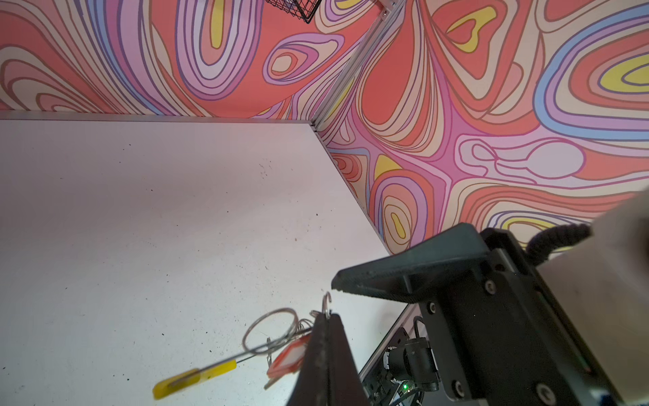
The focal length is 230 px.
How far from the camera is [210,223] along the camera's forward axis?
49.8cm

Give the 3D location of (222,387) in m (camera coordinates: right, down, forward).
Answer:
(-0.172, 0.290, 0.374)

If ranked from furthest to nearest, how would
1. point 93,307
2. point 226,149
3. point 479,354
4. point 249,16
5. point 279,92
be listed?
1. point 279,92
2. point 226,149
3. point 249,16
4. point 93,307
5. point 479,354

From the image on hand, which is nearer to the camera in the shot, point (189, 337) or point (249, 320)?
point (189, 337)

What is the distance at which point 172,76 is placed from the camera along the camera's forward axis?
530mm

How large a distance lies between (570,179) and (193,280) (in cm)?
82.7

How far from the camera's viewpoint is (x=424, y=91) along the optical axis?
682 millimetres

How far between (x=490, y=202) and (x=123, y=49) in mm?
908

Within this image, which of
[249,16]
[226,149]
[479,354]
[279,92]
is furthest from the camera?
[279,92]

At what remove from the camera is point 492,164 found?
60.4 cm

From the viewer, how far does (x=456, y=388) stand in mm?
127

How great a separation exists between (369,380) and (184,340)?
0.397m

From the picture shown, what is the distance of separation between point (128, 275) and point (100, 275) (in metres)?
0.033

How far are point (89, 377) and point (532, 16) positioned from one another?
1003 mm

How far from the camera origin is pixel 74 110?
1.543ft

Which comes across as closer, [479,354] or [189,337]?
[479,354]

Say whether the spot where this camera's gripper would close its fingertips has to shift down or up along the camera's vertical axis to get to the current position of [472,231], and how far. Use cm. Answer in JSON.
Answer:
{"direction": "up", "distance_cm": 3.5}

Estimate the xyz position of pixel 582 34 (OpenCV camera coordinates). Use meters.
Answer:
(0.521, -0.314, 0.461)

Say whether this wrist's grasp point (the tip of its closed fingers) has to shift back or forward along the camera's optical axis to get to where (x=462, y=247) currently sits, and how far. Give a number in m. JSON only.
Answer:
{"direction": "forward", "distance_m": 0.023}

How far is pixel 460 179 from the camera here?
659 mm

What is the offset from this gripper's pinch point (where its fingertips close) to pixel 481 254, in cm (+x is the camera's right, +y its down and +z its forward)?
(7.9, -2.5, 2.1)

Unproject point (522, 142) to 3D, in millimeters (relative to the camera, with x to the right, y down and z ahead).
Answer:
(479, -130, 554)

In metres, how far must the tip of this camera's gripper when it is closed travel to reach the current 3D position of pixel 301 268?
0.488

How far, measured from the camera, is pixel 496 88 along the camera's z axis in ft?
1.865

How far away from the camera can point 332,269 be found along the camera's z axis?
61.9 cm

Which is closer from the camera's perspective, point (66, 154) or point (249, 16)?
point (66, 154)

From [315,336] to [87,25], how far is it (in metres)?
0.604
